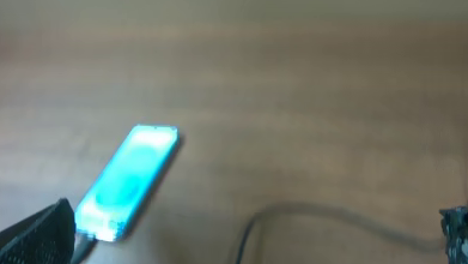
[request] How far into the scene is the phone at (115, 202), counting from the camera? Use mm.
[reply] Roughly 409 mm
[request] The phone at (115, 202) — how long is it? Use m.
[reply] Roughly 0.15 m
